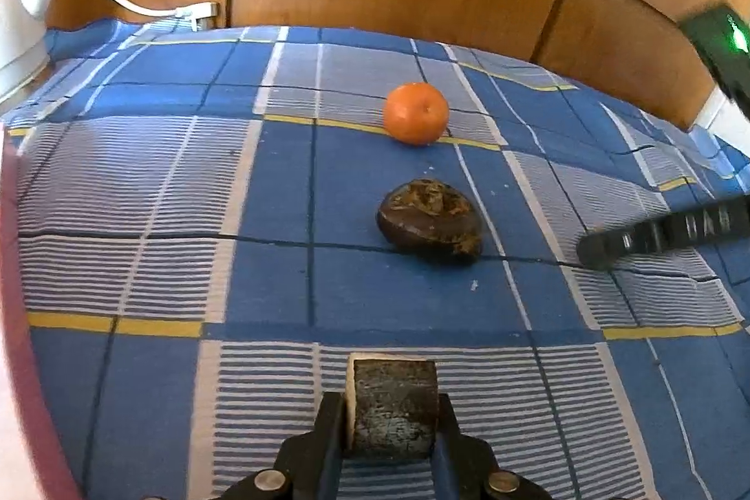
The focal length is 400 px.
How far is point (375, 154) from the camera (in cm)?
22.7
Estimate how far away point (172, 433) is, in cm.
11.1
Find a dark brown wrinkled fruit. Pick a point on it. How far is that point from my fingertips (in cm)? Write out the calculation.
Where the fingertips would meet: at (382, 403), depth ≈ 13.1 cm
Dark brown wrinkled fruit: at (427, 218), depth ≈ 16.8 cm
Forward = object depth − fingertip depth = 16.8 − 13.1 = 3.7 cm
Right of the fingertips ≈ 1.9 cm
Down from the fingertips ≈ -7.0 cm
Distance = √(forward² + right² + down²) = √(3.7² + 1.9² + (-7.0)²) = 8.1 cm
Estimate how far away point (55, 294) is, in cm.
12.6
